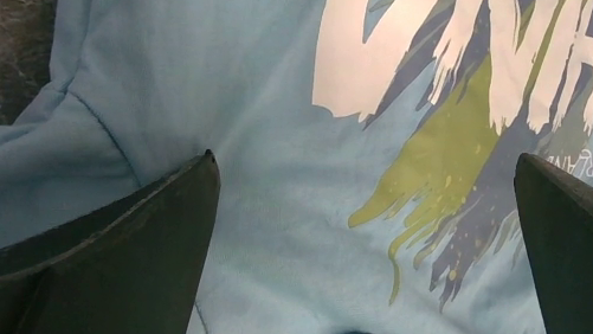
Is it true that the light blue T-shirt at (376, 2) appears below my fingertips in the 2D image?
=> No.
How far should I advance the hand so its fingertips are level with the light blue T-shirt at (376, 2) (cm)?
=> The light blue T-shirt at (376, 2) is 7.2 cm ahead.
